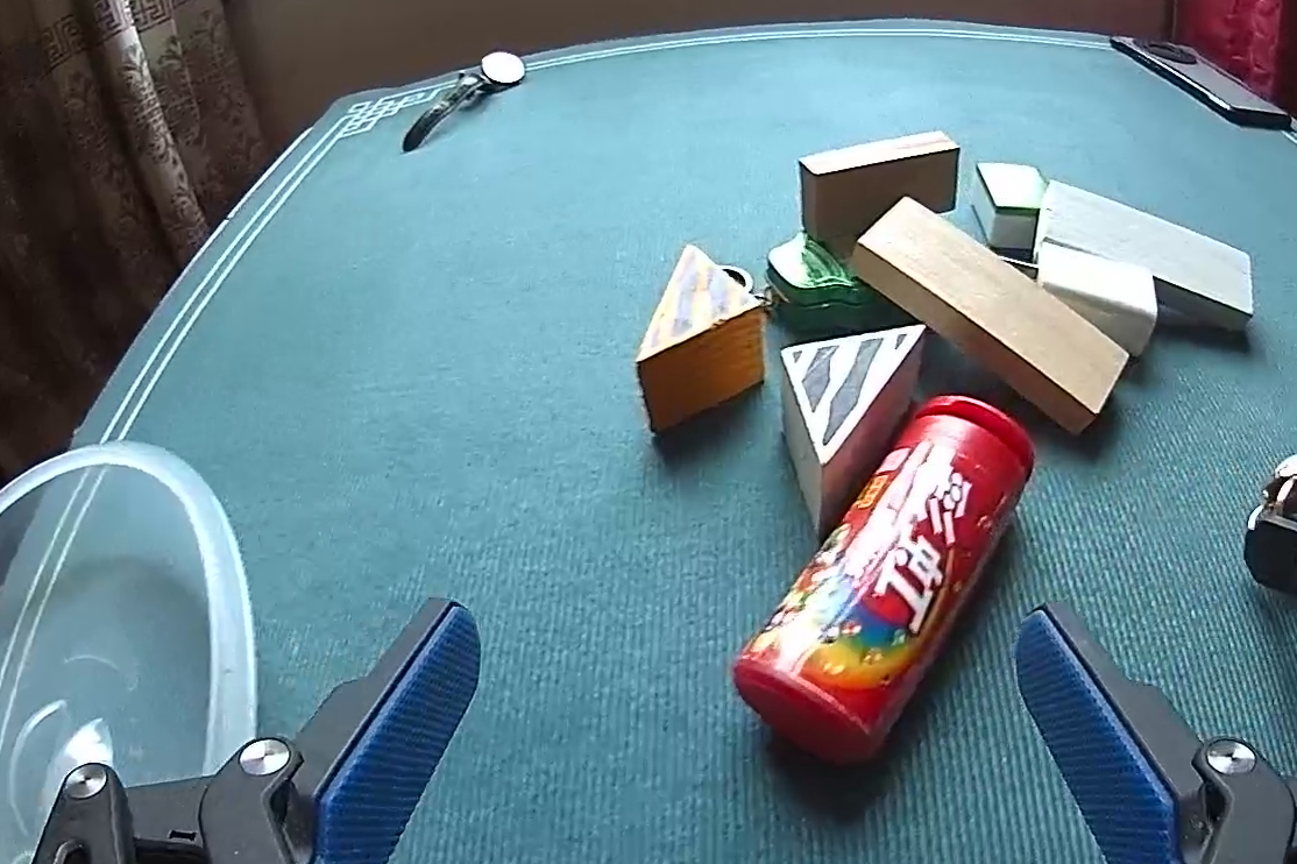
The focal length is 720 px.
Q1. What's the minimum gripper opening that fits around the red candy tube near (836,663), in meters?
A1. My estimate is 0.032 meters.

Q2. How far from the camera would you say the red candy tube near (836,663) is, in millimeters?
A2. About 130 millimeters from the camera.

